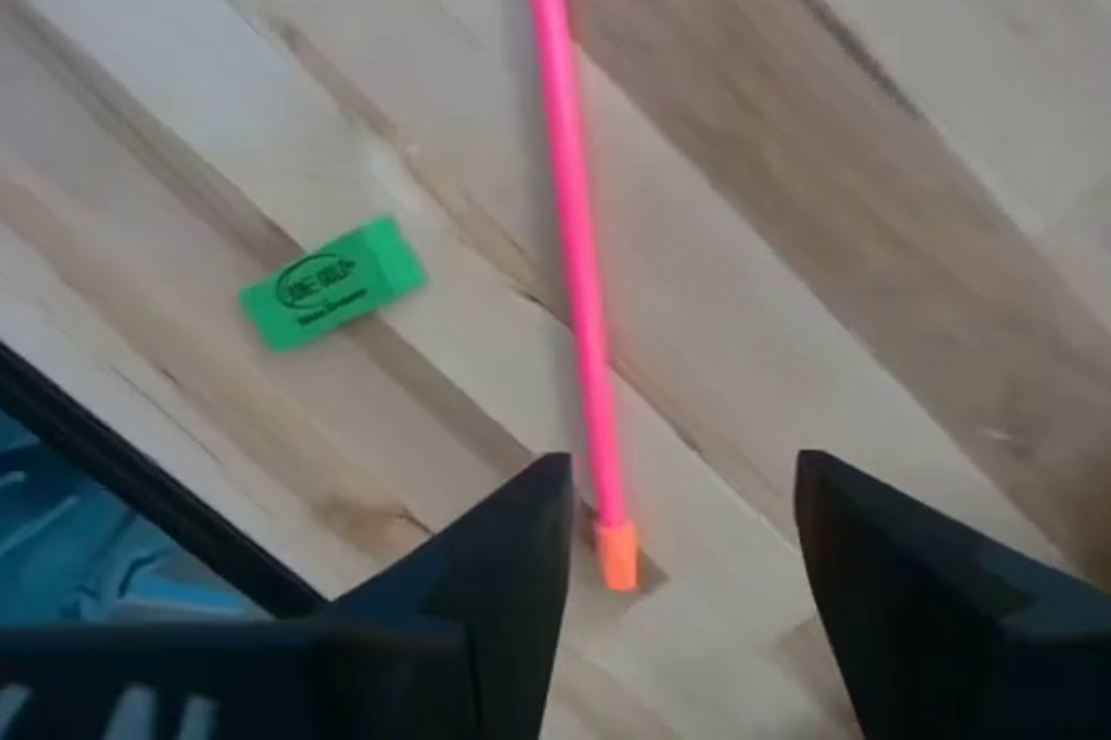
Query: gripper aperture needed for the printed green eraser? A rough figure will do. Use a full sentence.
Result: The width of the printed green eraser is 2 centimetres.
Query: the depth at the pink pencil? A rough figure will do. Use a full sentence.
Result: The distance between the lens and the pink pencil is 17 centimetres.
